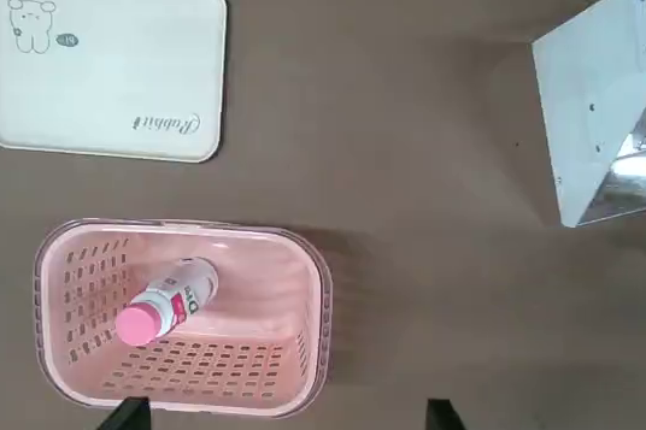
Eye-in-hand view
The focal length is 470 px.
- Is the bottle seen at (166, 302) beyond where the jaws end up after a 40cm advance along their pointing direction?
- nope
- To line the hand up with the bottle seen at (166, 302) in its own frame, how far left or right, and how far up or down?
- left by 147mm, then down by 38mm
